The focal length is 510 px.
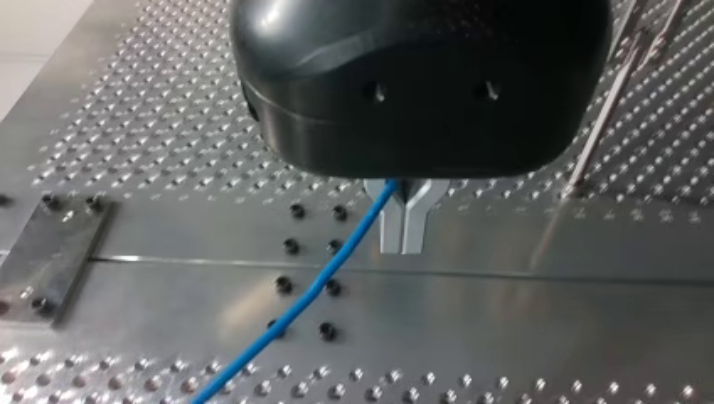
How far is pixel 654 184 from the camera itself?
1.238ft

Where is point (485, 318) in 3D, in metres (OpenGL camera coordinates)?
(0.074, -0.061, -0.307)

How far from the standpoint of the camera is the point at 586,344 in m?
0.297

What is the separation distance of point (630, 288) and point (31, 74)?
1.827 metres

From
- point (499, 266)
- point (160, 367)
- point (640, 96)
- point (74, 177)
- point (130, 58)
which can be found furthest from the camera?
point (130, 58)

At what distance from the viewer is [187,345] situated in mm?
296

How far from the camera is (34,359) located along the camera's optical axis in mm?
290

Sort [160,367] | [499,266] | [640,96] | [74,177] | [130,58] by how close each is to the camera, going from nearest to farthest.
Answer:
[160,367]
[499,266]
[74,177]
[640,96]
[130,58]

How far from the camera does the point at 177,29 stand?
1.667ft

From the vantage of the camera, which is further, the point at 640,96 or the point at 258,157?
the point at 640,96

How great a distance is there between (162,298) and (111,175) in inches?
4.79

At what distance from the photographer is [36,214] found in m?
0.351

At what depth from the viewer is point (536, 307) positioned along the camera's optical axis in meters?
0.313

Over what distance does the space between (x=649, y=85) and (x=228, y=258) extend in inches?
15.26

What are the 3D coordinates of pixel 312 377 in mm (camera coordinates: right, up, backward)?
(-28, -89, -284)

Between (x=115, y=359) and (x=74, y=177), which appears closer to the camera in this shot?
(x=115, y=359)

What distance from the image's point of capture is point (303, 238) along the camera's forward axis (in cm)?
34.5

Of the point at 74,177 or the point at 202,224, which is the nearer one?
the point at 202,224

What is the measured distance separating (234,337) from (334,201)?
119 millimetres

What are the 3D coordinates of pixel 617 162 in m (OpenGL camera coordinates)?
(0.194, 0.042, -0.391)

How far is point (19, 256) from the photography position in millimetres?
329

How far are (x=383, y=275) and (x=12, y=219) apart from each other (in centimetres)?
25.9

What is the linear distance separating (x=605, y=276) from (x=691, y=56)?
0.290 metres
